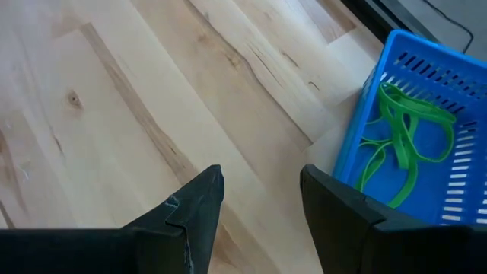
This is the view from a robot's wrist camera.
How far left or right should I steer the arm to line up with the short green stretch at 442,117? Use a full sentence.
The left-right offset of the short green stretch at 442,117 with respect to the end effector is 16.5 centimetres to the right.
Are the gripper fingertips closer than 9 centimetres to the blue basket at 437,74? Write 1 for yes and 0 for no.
0
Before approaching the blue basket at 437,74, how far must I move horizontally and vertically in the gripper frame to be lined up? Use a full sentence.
Aligning the claw with the blue basket at 437,74 in gripper coordinates takes 14.4 centimetres to the right and 3.1 centimetres up.
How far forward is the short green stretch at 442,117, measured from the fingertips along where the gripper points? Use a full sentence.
Looking down the gripper's axis, the fingertips are behind the short green stretch at 442,117 by 11.1 centimetres.
